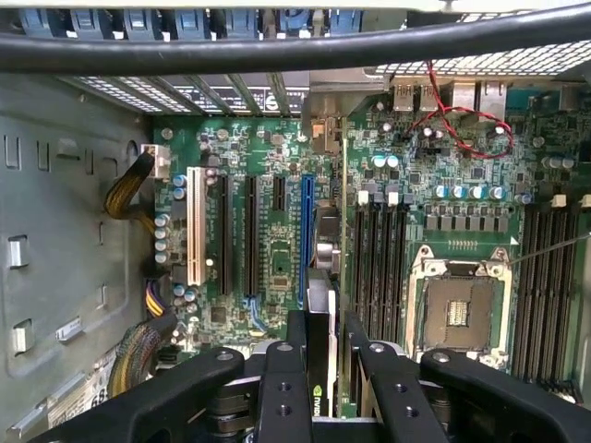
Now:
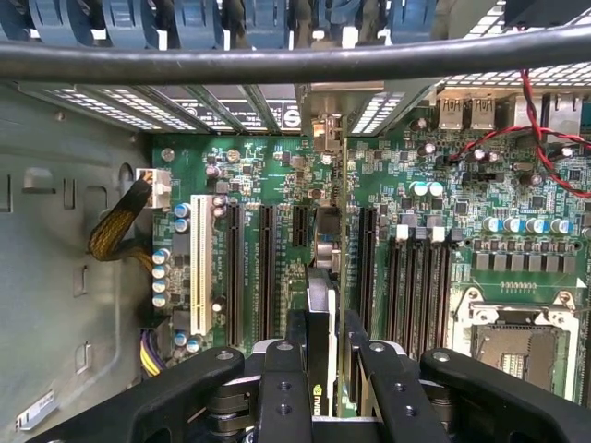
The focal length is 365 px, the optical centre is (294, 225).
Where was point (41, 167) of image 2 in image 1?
[69, 138]
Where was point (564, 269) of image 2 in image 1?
[499, 228]
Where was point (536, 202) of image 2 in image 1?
[476, 173]
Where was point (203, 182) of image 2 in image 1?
[197, 157]
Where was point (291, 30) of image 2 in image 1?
[260, 33]
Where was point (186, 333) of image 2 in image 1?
[184, 285]
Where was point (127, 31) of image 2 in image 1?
[142, 34]
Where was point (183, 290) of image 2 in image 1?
[181, 249]
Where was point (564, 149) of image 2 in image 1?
[497, 128]
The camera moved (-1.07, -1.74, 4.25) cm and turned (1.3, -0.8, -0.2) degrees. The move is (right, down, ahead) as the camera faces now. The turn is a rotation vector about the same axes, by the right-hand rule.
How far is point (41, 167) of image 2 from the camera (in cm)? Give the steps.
Same point in image 1: (69, 138)
Lens distortion: small
Corrected for the turn = (69, 138) rotated by (-1.3, 0.8, 0.2) degrees = (77, 147)
Parallax in x = 77 - 41 = 36 px
Pixels from centre = 77 - 294 = -217 px
Depth = (focal length * move right - pixels from centre * move ahead) / parallax = (365 * (-1.07) - (-217) * 4.25) / 36 = (-390.55 - (-922.25)) / 36 = 531.7 / 36 = 14.8 cm
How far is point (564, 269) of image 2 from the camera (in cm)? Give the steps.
Same point in image 1: (499, 228)
Lens distortion: small
Corrected for the turn = (499, 228) rotated by (-1.3, 0.8, 0.2) degrees = (506, 237)
Parallax in x = 506 - 564 = -58 px
Pixels from centre = 506 - 294 = 212 px
Depth = (focal length * move right - pixels from centre * move ahead) / parallax = (365 * (-1.07) - 212 * 4.25) / (-58) = (-390.55 - 901) / (-58) = -1291.55 / (-58) = 22.3 cm
